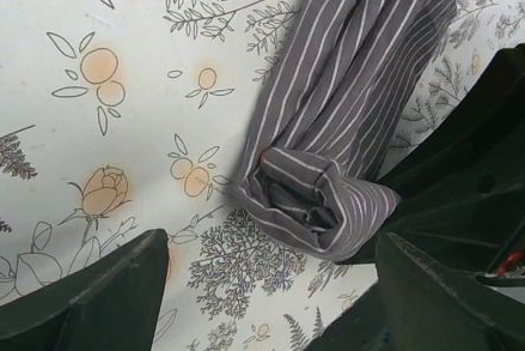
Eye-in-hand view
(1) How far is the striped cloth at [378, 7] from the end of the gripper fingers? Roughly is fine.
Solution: about 127 mm
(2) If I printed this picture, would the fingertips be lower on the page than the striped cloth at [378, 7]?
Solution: yes
